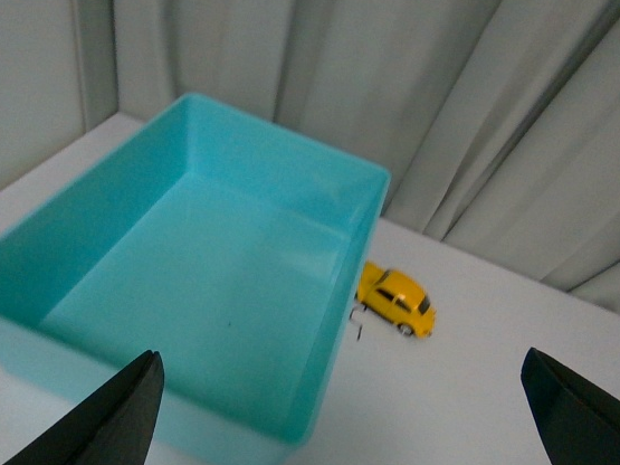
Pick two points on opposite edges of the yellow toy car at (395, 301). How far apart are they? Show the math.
Actual size ≈ 4.7 cm
Endpoints: (384, 317), (411, 280)
Apparent size = √((411 - 384)² + (317 - 280)²) = 46 px
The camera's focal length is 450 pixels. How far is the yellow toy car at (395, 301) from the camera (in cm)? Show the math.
Distance from the camera = focal length · actual size / apparent size = 450 · 4.7 / 46 = 46.0 cm
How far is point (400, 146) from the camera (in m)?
0.524
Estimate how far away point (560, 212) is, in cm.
49.4
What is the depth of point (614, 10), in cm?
37.3
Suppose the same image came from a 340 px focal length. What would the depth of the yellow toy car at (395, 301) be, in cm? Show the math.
Distance from the camera = focal length · actual size / apparent size = 340 · 4.7 / 46 = 34.7 cm
